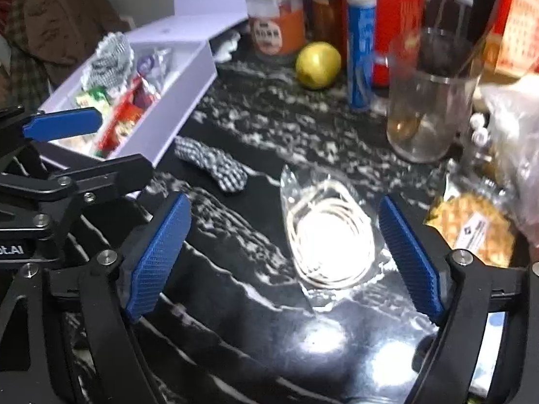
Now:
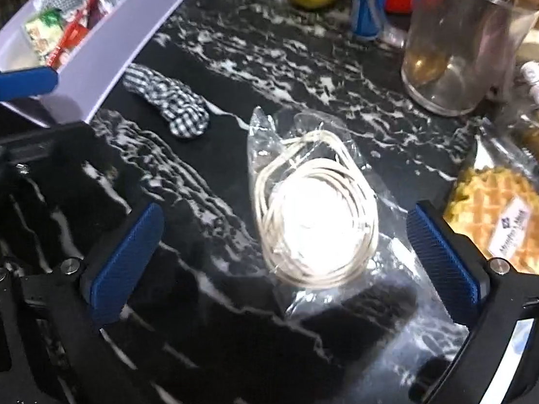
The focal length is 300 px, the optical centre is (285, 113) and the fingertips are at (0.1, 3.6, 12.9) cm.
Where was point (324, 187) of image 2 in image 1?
[333, 217]
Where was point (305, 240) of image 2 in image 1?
[323, 253]
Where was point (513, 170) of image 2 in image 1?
[476, 194]
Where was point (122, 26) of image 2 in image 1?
[167, 107]
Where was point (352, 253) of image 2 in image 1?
[357, 261]
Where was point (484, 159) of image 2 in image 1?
[452, 190]
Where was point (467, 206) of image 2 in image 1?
[436, 222]
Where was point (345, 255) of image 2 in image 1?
[351, 262]
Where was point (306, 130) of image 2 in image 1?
[319, 181]
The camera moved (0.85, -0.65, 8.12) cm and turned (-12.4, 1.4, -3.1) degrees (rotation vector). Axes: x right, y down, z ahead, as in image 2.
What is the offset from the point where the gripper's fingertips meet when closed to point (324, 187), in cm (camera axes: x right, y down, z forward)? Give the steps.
Same point in image 1: (333, 217)
Lens distortion: too large to triangulate
Estimated depth ≈ 16.2 cm
Right of the camera = (x - centre x) * depth / focal length = (324 - 285) * 16.2 / 300 = 2.1 cm
Down from the camera = (y - centre y) * depth / focal length = (187 - 113) * 16.2 / 300 = 4.0 cm
Offset = (right, down, depth) - fingertips = (2.1, 4.0, 16.2) - (0.1, 3.6, 12.9) = (2.0, 0.4, 3.3) cm
If I closed now, would that point be between the fingertips? no
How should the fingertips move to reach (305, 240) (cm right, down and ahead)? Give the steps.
Same point in image 1: (323, 253)
Lens distortion: too large to triangulate
Estimated depth ≈ 14.9 cm
Right of the camera ≈ 1.0 cm
Down from the camera ≈ 6.7 cm
Offset = (right, down, depth) - fingertips = (1.0, 6.7, 14.9) - (0.1, 3.6, 12.9) = (0.9, 3.1, 2.0) cm
If I closed now, would that point be between the fingertips? no
